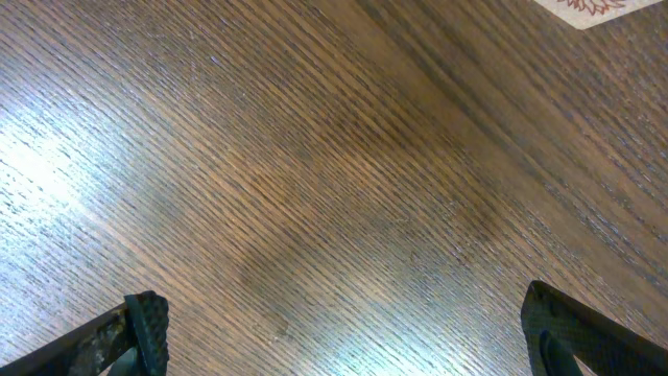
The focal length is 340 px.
Q: From the camera, how far is the surface at (444, 173)? I need it in m. Round it. Use a full sentence.
A: The distance from the camera to the surface at (444, 173) is 0.11 m.
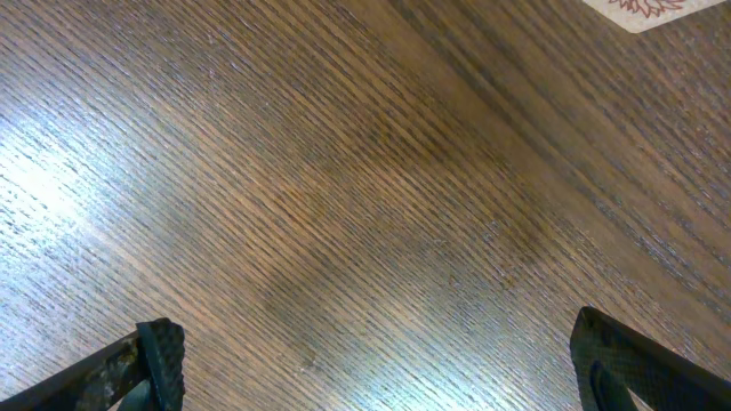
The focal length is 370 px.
Q: From the camera, how far is the surface at (639, 241)? I need it in m. Round it. Use a full sentence.
A: The distance from the camera to the surface at (639, 241) is 0.11 m.
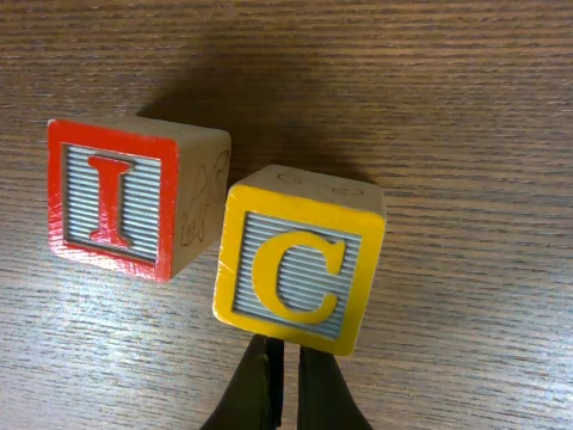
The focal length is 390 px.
Q: From the camera, how far is the surface at (290, 38)? I need it in m. Round it. Use a full sentence.
A: The distance from the camera to the surface at (290, 38) is 0.09 m.
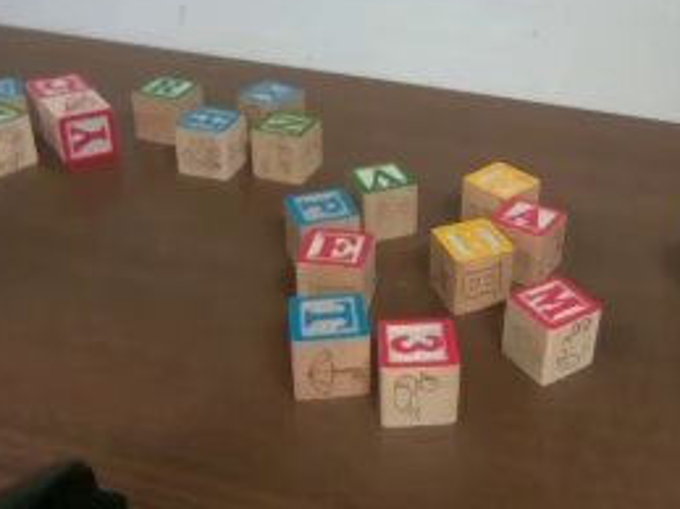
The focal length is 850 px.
Q: From the camera, how far is the surface at (48, 415)? I need it in m. Round it. Use a full sentence.
A: The distance from the camera to the surface at (48, 415) is 0.36 m.
